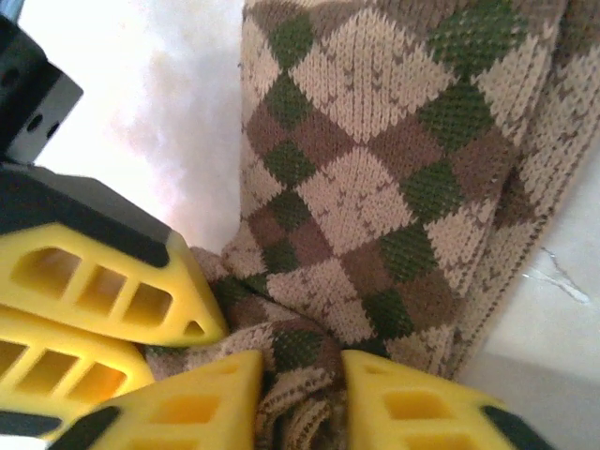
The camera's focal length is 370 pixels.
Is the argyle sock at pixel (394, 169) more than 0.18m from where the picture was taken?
nope
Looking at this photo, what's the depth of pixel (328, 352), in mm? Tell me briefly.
The range from the camera to pixel (328, 352) is 83mm.
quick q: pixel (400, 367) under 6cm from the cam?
nope
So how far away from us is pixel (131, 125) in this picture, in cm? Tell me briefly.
In this image, the depth of pixel (131, 125) is roughly 17.3cm.
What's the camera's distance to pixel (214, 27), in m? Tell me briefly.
From the viewpoint of this photo, pixel (214, 27) is 0.131m away.
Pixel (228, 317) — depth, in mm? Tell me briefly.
Pixel (228, 317) appears at a camera distance of 109mm.
